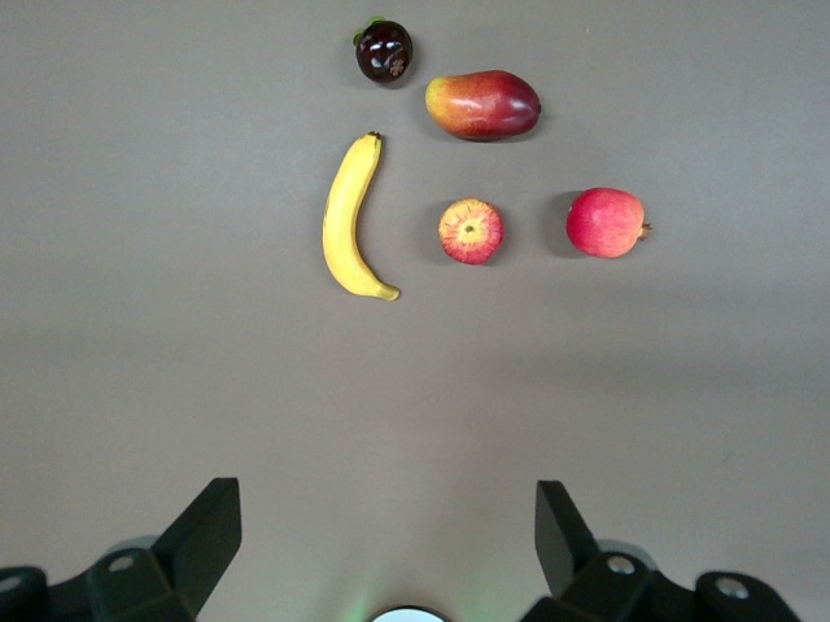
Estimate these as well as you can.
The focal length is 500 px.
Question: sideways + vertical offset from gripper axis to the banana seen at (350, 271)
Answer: The sideways and vertical offset from the gripper's axis to the banana seen at (350, 271) is 6.9 centimeters to the left and 7.7 centimeters up.

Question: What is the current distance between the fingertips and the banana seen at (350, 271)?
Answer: The banana seen at (350, 271) lies roughly 43.8 centimeters from the fingertips.

